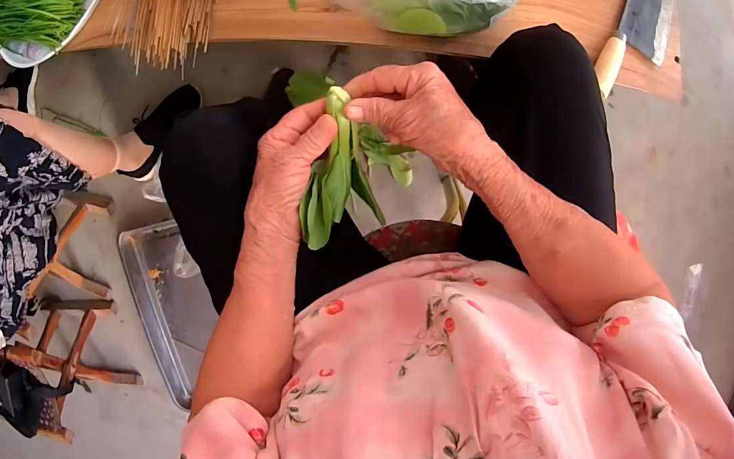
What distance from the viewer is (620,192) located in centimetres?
76.7

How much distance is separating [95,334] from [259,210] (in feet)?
2.91

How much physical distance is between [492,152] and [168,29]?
450mm

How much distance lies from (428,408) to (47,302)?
113.1 cm

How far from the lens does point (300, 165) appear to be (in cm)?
32.9

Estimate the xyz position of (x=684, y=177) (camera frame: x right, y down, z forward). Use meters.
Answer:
(0.717, -0.094, 0.705)

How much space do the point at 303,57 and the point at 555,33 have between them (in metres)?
0.53

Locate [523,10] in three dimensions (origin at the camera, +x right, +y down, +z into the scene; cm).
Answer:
(20.0, -26.9, 43.1)

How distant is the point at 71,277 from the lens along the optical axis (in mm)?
814

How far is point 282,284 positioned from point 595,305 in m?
0.26

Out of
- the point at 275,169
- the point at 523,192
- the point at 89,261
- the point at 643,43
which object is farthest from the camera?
the point at 89,261

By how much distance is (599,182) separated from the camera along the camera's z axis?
31.7 centimetres

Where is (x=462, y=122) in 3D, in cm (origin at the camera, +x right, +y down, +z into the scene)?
(7.0, -7.7, 28.5)

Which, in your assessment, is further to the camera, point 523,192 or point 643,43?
point 643,43

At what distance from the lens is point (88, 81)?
0.78 meters

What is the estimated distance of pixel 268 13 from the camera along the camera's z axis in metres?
0.46

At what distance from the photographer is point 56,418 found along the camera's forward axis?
604 mm

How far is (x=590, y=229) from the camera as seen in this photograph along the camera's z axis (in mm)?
282

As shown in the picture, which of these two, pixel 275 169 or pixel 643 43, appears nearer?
pixel 275 169

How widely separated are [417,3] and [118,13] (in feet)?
1.52

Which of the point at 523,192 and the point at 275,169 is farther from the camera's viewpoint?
the point at 275,169

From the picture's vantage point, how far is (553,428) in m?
0.18

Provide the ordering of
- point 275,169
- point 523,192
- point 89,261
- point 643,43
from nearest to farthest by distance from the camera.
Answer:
1. point 523,192
2. point 275,169
3. point 643,43
4. point 89,261
